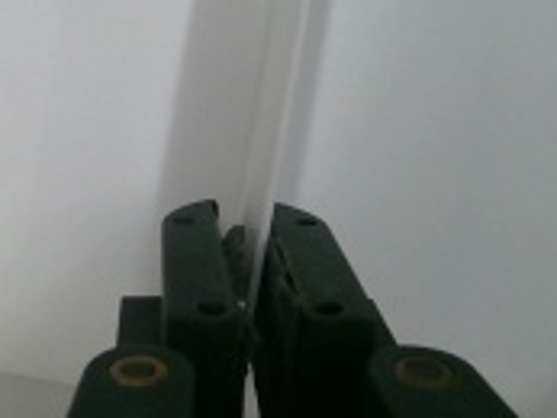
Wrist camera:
The picture puts the white tray near (x=14, y=78) at a depth of 6.2 inches.
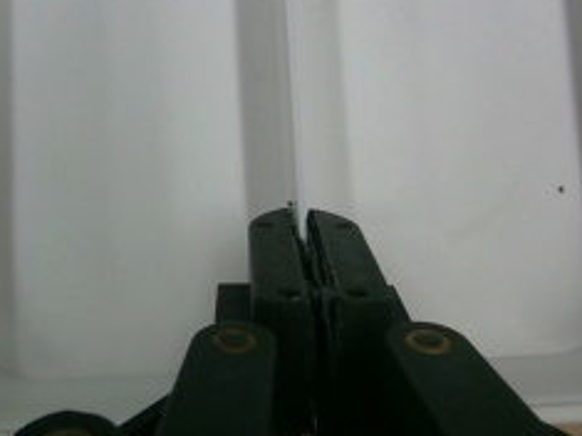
The picture puts the tray near (x=105, y=172) at a depth of 8.1 inches.
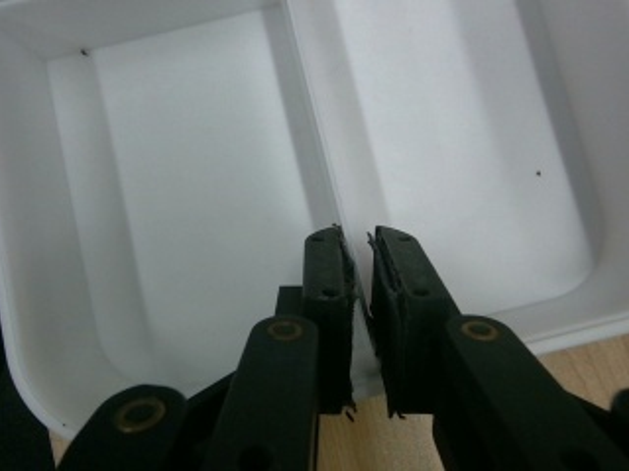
The picture puts the divider near (x=315, y=126) at a depth of 4.2 inches.
